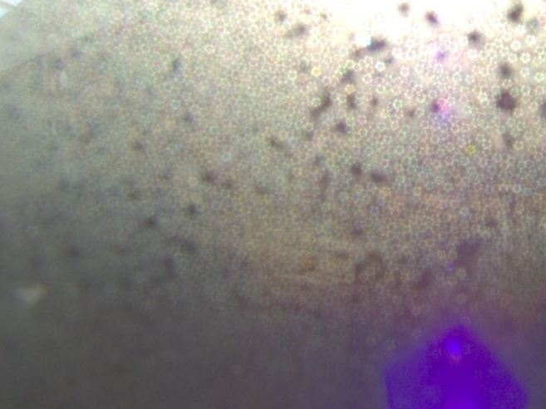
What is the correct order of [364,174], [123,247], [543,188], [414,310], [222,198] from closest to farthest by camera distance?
[414,310] → [543,188] → [123,247] → [364,174] → [222,198]

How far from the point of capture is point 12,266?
10.6m

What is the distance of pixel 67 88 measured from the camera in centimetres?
2258

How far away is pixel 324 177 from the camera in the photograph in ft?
45.5

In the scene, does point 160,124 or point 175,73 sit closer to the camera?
point 160,124

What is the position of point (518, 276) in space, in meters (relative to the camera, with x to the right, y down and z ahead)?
(2.38, 0.69, 7.65)

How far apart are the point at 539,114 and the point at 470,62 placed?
1.42 meters

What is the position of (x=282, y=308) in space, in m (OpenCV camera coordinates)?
(0.11, 0.86, 7.23)

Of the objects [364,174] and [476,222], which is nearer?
[476,222]

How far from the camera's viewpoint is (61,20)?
73.6ft

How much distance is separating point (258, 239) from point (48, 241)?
5.21m

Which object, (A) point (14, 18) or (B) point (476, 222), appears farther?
(A) point (14, 18)

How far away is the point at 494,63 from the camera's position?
9.93 metres

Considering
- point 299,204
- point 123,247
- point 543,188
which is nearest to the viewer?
point 543,188

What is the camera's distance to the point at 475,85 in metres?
10.3

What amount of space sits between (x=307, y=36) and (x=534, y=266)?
20.7 meters

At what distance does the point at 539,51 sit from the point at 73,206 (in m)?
13.7

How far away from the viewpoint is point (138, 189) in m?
22.2

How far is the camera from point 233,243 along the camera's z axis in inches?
382

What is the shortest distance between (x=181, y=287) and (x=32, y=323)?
66.5 inches

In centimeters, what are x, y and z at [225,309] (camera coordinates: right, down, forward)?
(-38, 87, 729)

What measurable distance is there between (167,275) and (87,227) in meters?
6.54

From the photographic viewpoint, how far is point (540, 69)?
9164mm
